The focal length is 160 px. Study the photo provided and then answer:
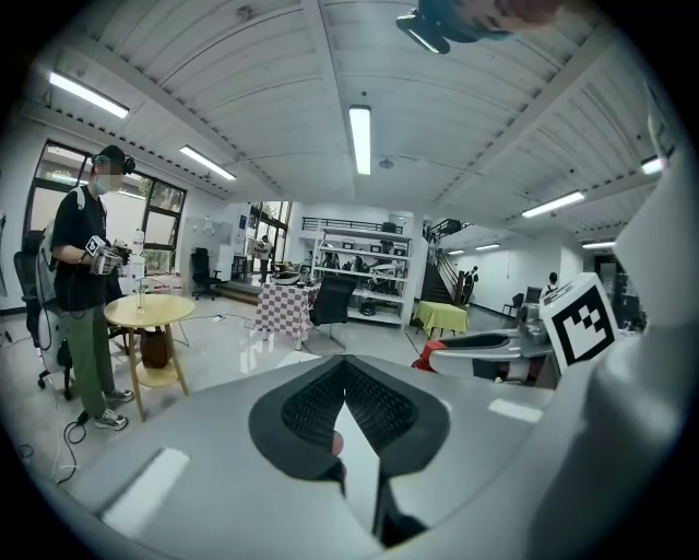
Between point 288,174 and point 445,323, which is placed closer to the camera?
point 445,323

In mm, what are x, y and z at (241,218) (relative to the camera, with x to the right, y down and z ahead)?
(-3319, -1920, 4580)

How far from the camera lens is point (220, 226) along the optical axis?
3774mm

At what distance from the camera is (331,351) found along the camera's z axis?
79.22 inches

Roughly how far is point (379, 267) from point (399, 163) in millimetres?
1906

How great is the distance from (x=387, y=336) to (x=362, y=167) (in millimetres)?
2712

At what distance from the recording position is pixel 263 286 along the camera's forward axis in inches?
76.32

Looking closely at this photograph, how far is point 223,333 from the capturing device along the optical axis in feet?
6.422

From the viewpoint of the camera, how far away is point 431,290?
17.380 feet

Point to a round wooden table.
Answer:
[147,311]

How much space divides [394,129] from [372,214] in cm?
394.1

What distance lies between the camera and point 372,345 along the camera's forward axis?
2377mm

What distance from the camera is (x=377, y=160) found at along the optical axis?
2325 mm

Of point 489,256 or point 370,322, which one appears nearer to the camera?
point 370,322

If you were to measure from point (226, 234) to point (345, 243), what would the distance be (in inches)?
137.91

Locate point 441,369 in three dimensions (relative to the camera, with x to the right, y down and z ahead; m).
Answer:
(0.103, 0.098, 0.151)

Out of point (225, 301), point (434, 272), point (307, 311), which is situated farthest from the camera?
point (434, 272)

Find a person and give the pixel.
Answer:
(82,286)

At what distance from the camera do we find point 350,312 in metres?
3.433
